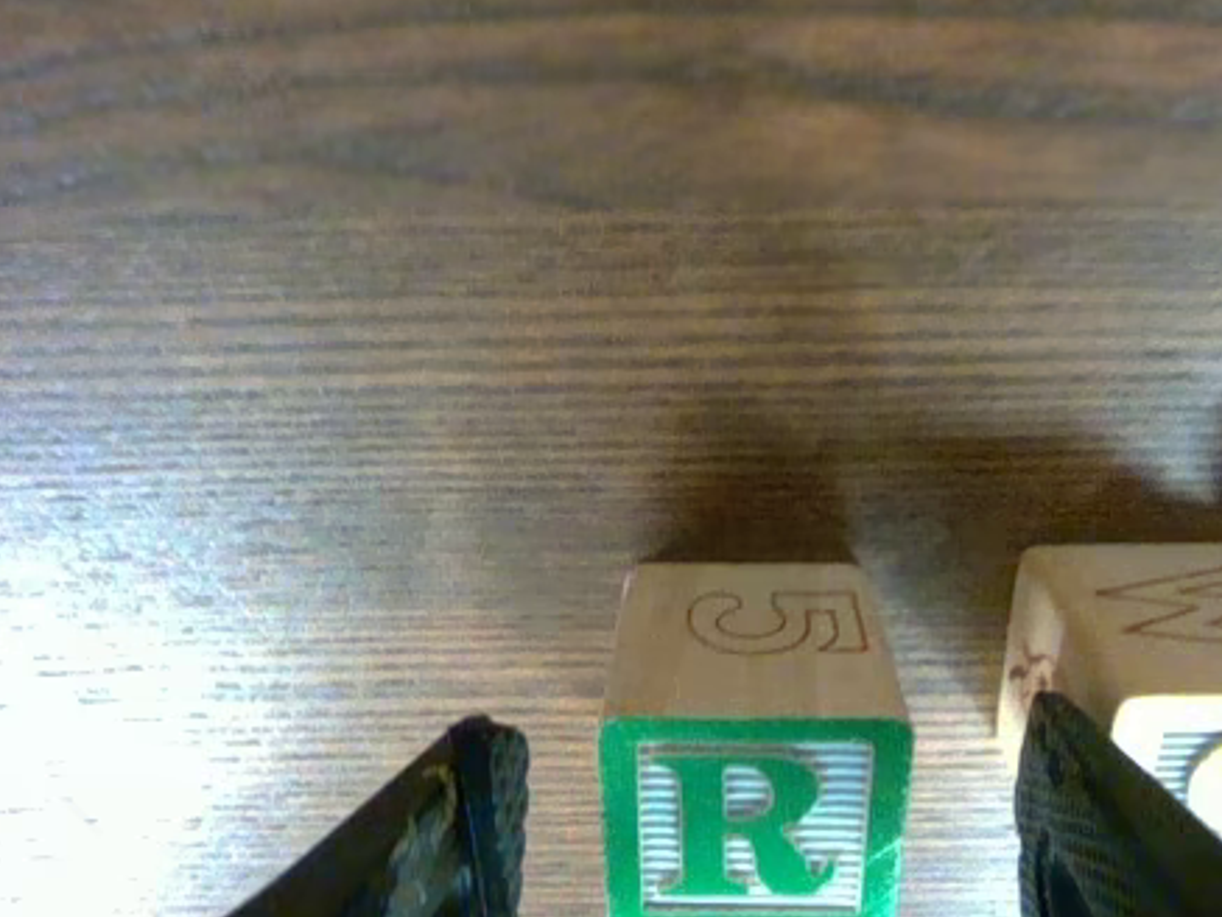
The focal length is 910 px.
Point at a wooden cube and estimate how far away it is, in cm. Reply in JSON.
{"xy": [753, 719], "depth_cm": 8.6}
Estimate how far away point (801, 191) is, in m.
0.10
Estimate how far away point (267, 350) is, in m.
0.10
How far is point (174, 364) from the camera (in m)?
0.10
